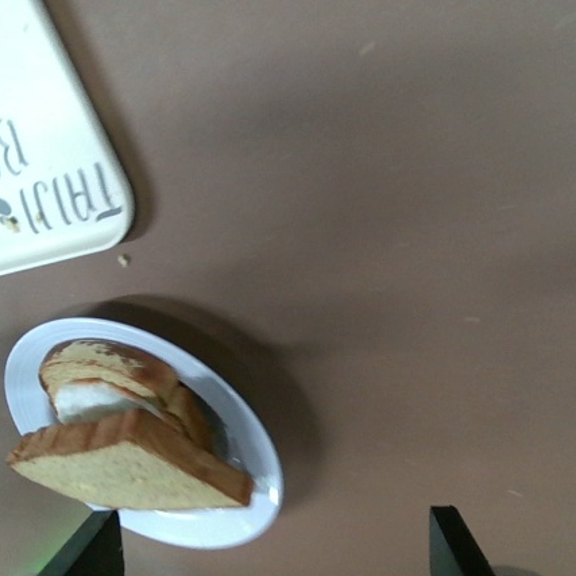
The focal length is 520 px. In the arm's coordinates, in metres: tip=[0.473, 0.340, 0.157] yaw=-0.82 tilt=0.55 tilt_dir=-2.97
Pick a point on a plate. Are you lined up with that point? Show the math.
Plate: at (259, 464)
Going straight down, the gripper lands at: (379, 286)
Error right in the picture ≈ -0.066 m
Error up in the picture ≈ -0.128 m
Picture right, in the arm's axes = (cos(yaw), sin(yaw)) = (cos(-0.82), sin(-0.82)) = (0.682, -0.731)
Picture up, in the arm's axes = (-sin(yaw), cos(yaw)) = (0.731, 0.682)
Move = error right × picture right + error up × picture up = -0.066 × (0.682, -0.731) + (-0.128) × (0.731, 0.682) = (-0.139, -0.039) m
New position = tip + move = (0.473, 0.340) + (-0.139, -0.039) = (0.334, 0.301) m
Distance to move = √((-0.139)² + (-0.039)²) = 0.144 m
Lined up (within 0.02 m)? 0.144 ≥ 0.02, so no
